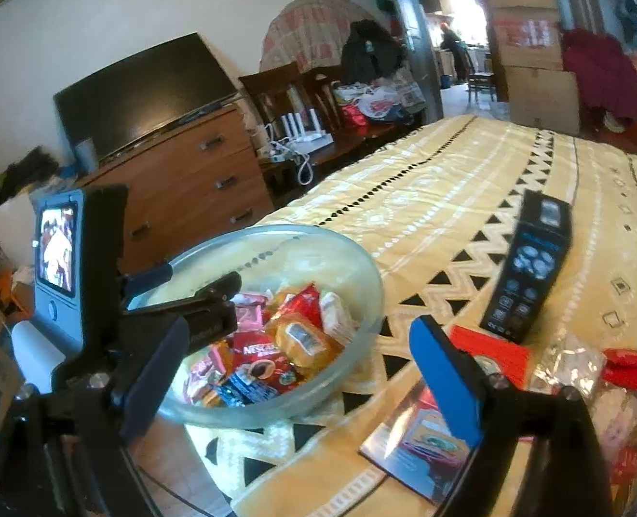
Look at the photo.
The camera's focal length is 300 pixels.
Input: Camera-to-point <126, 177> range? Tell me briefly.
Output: 92.7 centimetres from the camera.
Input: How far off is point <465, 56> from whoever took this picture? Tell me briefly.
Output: Close to 348.8 centimetres.
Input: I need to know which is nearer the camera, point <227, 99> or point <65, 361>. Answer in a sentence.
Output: The nearer one is point <65, 361>.
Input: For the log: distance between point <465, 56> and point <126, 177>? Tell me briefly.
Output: Approximately 497.0 centimetres.
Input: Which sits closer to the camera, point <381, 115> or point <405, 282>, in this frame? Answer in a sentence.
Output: Point <405, 282> is the nearer one.
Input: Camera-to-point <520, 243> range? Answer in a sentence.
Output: That's 27.6 centimetres.
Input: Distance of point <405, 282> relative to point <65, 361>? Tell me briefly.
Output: ~46.5 centimetres
